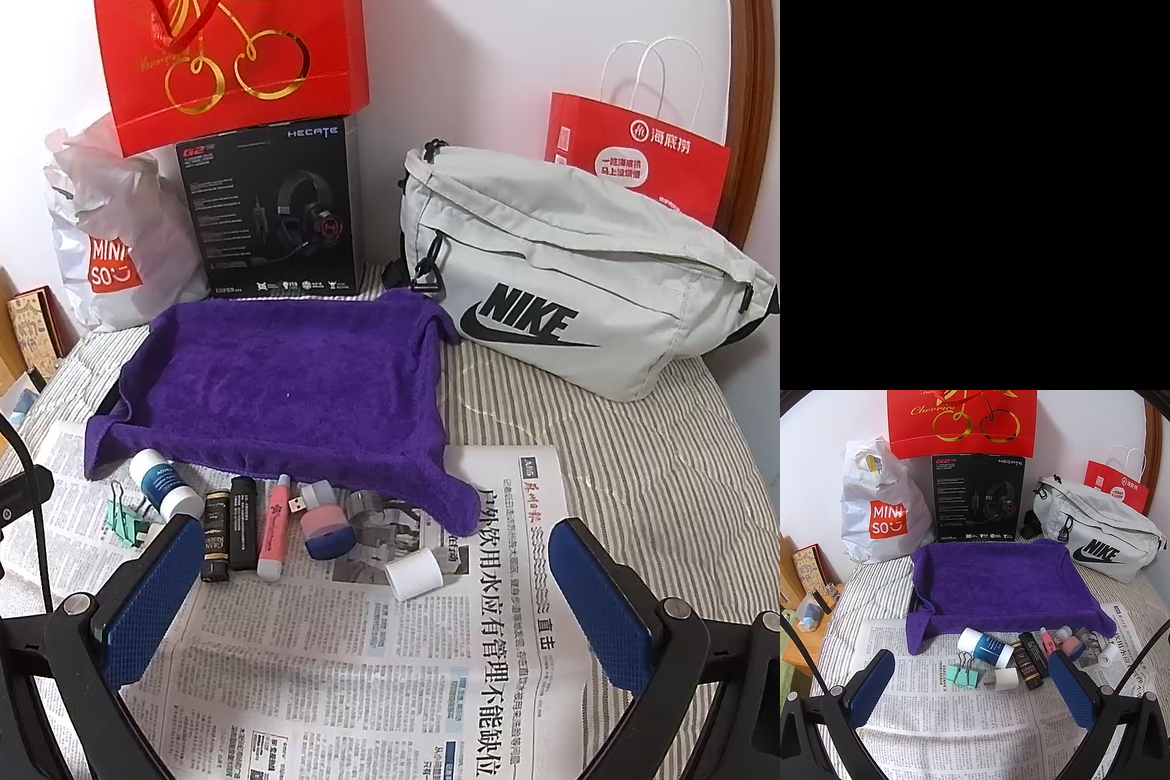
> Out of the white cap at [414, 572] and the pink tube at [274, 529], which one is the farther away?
the pink tube
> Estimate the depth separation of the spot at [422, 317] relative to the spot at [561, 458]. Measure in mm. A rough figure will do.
about 83 mm
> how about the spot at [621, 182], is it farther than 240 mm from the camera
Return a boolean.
true
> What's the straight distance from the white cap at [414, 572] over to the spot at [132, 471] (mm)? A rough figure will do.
about 245 mm
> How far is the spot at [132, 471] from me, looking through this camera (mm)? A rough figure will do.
about 289 mm
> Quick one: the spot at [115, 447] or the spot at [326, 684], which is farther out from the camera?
the spot at [115, 447]
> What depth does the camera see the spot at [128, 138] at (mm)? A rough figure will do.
about 352 mm
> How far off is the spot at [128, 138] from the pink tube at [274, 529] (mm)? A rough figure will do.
about 490 mm
